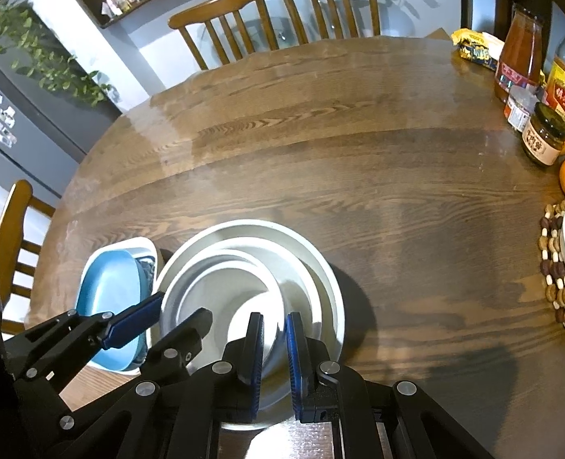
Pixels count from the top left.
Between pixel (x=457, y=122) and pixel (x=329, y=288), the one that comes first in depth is pixel (x=329, y=288).
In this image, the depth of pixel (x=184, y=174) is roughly 307mm.
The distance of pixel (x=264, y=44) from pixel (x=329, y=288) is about 1259mm.
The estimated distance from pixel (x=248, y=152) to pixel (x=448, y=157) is 230mm.
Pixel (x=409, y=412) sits 52mm from the camera.
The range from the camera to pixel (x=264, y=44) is 972mm.
